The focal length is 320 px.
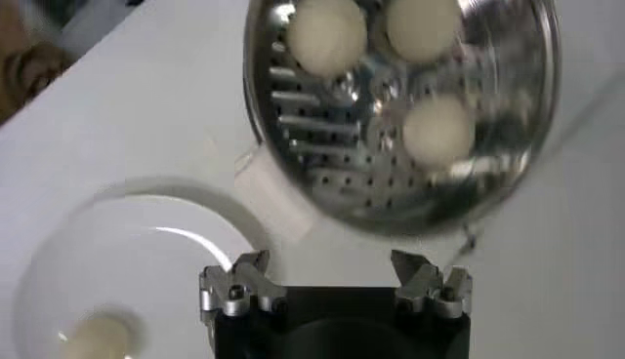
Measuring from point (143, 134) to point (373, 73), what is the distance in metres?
0.312

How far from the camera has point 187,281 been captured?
0.450 meters

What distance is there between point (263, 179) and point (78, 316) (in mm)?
363

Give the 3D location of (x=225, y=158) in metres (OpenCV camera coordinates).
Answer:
(-0.129, -0.032, 0.453)

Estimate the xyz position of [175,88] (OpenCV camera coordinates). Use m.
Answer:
(-0.191, -0.126, 0.432)

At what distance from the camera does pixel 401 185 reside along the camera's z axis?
36.0 cm

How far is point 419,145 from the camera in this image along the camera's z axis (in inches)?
12.97

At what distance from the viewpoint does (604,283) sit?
620 mm

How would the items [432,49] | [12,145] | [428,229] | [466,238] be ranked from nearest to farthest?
[428,229] → [432,49] → [12,145] → [466,238]

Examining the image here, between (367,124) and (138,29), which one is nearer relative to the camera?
(367,124)

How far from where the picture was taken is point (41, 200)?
1.345 feet

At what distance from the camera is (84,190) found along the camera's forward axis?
419mm

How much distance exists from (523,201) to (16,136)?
768 mm

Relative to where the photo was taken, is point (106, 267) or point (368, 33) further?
point (106, 267)

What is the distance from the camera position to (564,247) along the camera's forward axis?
0.593 meters

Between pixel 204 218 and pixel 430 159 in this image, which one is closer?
pixel 430 159

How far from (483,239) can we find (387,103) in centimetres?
35.3

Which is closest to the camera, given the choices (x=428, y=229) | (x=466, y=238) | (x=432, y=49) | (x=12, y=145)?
(x=428, y=229)

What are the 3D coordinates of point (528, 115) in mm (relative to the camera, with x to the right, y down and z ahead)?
(212, -65, 316)

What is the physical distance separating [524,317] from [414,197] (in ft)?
1.392

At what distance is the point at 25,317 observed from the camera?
401 mm

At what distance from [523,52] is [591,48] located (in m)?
0.388

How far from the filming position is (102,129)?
0.418m
